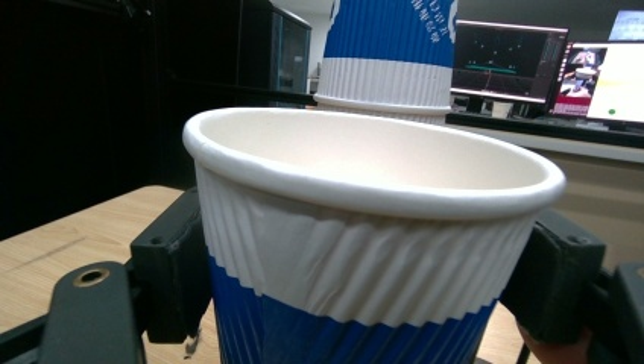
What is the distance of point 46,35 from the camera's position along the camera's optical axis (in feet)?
3.214

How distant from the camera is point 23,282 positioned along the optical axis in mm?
341

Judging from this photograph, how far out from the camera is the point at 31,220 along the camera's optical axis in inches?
40.47

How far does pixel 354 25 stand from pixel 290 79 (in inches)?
65.45

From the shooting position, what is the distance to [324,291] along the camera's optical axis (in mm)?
44

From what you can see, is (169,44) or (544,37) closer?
(169,44)

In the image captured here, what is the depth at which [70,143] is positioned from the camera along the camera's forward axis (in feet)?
3.611

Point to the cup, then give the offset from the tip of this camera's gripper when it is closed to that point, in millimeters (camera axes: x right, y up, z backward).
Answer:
[372, 234], offset (-2, 0, 72)

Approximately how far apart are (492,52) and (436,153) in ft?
5.982

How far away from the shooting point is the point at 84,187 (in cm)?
117.4

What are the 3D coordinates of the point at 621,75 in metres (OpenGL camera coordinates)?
(1.366, 0.484, -1.490)

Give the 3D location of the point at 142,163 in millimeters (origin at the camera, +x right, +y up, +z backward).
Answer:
(-758, 79, -1393)

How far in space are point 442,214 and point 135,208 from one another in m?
0.581

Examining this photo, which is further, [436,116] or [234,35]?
[234,35]

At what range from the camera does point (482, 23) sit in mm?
1582

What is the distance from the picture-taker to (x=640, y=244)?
1371 mm

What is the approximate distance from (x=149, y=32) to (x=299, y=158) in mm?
1393

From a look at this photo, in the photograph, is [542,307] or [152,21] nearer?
[542,307]
